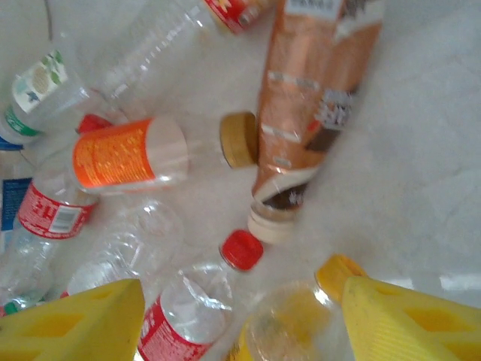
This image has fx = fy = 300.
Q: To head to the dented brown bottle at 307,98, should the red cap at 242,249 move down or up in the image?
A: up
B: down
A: A
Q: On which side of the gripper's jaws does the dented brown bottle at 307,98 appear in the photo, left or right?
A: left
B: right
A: B
